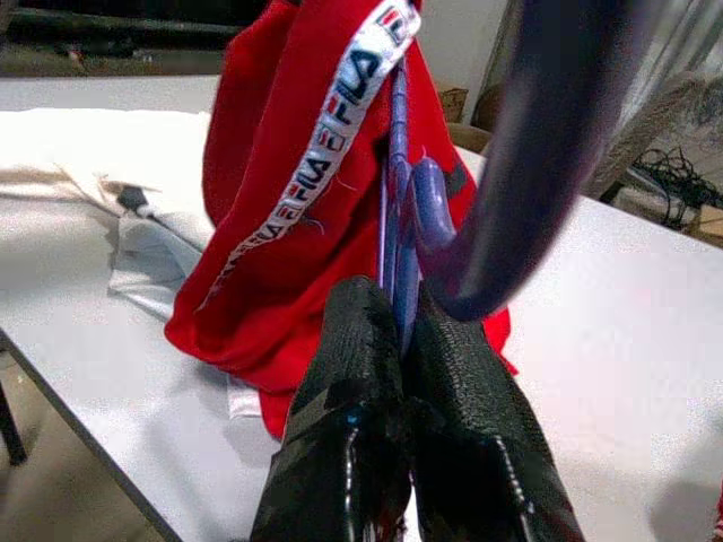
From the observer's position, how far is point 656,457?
294 mm

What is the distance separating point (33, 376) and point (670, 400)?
16.99 inches

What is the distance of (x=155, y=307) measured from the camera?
314 millimetres

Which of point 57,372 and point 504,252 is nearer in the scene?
point 504,252

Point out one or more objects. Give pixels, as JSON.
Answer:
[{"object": "thin purple plastic hanger", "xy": [398, 192]}]

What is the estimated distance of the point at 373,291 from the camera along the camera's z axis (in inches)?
3.21

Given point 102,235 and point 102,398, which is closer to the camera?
point 102,398

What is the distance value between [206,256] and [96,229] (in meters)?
0.257

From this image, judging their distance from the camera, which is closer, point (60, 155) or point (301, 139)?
point (301, 139)

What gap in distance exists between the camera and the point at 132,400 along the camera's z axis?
26.4 cm

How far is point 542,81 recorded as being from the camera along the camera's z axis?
60 mm

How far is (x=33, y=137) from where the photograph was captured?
0.493 m

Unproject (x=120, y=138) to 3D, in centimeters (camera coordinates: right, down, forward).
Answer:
(-27.4, -14.8, 51.6)

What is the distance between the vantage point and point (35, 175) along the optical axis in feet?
1.339

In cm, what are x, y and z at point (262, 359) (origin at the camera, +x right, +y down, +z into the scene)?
(-5.3, 4.9, 24.6)

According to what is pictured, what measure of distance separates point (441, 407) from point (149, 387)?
256 millimetres

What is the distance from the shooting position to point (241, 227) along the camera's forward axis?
17.1cm

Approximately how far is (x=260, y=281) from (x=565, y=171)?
174 mm
